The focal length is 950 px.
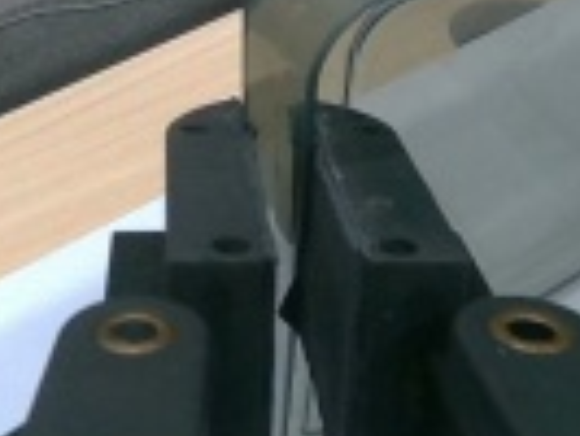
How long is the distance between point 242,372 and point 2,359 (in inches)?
7.80

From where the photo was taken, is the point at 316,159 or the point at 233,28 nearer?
the point at 316,159

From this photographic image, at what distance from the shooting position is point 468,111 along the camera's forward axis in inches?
6.40

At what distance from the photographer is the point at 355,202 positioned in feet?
0.282

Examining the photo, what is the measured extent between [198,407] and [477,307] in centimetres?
2.5

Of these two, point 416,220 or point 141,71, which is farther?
point 141,71

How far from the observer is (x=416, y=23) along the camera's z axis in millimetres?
132

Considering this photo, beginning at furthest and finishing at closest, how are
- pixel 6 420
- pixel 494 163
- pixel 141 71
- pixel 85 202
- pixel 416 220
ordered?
1. pixel 141 71
2. pixel 85 202
3. pixel 6 420
4. pixel 494 163
5. pixel 416 220

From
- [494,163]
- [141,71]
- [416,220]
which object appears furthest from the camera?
[141,71]

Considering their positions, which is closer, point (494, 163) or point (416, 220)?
point (416, 220)

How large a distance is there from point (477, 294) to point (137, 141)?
11.22 inches

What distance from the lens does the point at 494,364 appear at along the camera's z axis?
7.0 cm

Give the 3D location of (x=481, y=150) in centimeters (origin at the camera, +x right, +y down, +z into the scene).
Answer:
(3.4, -1.2, 17.2)

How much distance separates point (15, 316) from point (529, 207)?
0.503ft

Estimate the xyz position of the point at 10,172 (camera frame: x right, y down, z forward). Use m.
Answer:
(-0.104, -0.017, 0.345)

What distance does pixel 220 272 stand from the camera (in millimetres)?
80

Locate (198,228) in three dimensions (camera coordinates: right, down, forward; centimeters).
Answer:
(-0.8, 0.1, 8.5)

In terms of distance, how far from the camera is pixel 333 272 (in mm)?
87

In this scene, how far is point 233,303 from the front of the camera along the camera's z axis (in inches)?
3.20

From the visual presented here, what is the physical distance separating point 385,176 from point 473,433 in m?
0.029

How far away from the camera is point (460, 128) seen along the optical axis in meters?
0.164

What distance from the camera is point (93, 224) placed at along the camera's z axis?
1.065 feet
